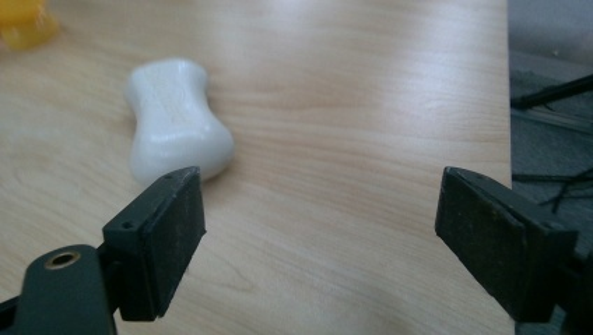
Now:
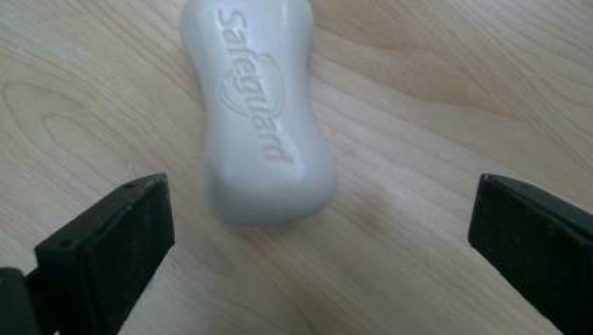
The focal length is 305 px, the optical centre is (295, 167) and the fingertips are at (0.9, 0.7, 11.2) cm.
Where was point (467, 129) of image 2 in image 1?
[332, 117]
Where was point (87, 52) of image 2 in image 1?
[59, 130]
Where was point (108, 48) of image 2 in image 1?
[74, 126]
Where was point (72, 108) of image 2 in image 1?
[39, 161]
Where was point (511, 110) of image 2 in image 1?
[358, 103]
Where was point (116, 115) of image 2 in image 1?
[74, 158]
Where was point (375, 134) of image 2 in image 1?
[269, 132]
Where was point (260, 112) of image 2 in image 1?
[168, 102]
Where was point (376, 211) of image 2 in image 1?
[280, 175]
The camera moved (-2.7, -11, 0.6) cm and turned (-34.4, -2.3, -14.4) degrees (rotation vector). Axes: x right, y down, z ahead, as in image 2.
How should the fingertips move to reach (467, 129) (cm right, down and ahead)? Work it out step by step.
In image 1: (332, 117)
Lens distortion: small
Corrected for the turn = (332, 117) rotated by (34.4, 2.3, 14.4) degrees = (404, -104)
Disparity in y = -104 - 129 = -233 px
Pixels from centre = -104 - 167 = -271 px
Depth = (focal length * move down - pixels from centre * move ahead) / disparity = (305 * (-11) - (-271) * 0.6) / (-233) = (-3355 - (-162.6)) / (-233) = -3192.4 / (-233) = 13.7 cm
Right of the camera = (x - centre x) * depth / focal length = (467 - 295) * 13.7 / 305 = 7.7 cm
Down from the camera = (y - centre y) * depth / focal length = (129 - 167) * 13.7 / 305 = -1.7 cm
From the fingertips = (right, down, depth) - fingertips = (7.7, -1.7, 13.7) - (0.9, 0.7, 11.2) = (6.8, -2.4, 2.5) cm
Between the fingers? no
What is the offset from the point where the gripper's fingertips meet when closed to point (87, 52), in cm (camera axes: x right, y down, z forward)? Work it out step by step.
In image 1: (59, 130)
Lens distortion: small
Corrected for the turn = (59, 130) rotated by (34.4, 2.3, 14.4) degrees = (39, -184)
Disparity in y = -184 - 52 = -236 px
Pixels from centre = -184 - 167 = -351 px
Depth = (focal length * move down - pixels from centre * move ahead) / disparity = (305 * (-11) - (-351) * 0.6) / (-236) = (-3355 - (-210.6)) / (-236) = -3144.4 / (-236) = 13.3 cm
Right of the camera ~ -9.2 cm
Down from the camera ~ -5.1 cm
From the fingertips = (right, down, depth) - fingertips = (-9.2, -5.1, 13.3) - (0.9, 0.7, 11.2) = (-10.1, -5.8, 2.1) cm
Between the fingers? no
